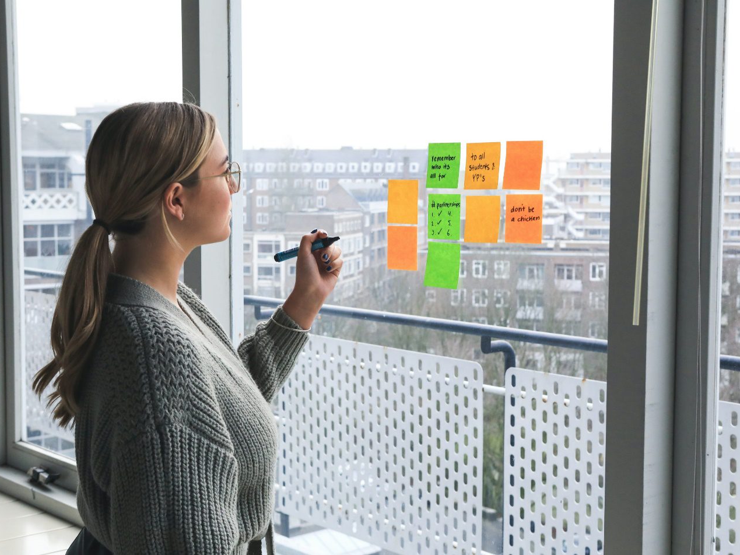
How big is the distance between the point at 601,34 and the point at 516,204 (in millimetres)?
333

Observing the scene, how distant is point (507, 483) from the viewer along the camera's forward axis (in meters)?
1.66

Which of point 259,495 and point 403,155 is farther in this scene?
point 403,155

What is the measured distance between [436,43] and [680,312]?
79 cm

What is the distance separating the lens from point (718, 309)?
1.22m

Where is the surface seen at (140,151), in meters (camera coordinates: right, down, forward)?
(-0.32, -0.18, 1.11)

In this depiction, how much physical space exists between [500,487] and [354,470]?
1.52 feet

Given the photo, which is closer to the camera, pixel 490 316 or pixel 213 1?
pixel 490 316

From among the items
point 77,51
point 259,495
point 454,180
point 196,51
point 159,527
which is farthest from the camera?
point 77,51

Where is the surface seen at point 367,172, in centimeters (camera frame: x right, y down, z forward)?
(-1, -24, 180)

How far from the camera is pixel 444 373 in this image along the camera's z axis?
174 cm

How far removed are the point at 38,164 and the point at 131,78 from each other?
54 centimetres

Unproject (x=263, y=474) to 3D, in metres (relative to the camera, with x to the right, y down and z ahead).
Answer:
(-0.15, 0.28, 1.15)

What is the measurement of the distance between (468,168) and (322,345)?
0.71m

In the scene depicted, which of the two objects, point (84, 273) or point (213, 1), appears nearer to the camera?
point (84, 273)

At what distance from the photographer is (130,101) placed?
2.33 m

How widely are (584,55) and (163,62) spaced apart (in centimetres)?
122

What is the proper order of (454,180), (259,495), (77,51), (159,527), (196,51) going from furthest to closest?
(77,51), (196,51), (454,180), (259,495), (159,527)

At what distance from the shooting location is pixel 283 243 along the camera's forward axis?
206 cm

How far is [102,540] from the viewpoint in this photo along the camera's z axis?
3.57ft

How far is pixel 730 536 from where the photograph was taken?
125cm

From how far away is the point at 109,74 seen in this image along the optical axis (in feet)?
7.90

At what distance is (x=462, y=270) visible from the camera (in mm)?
1599
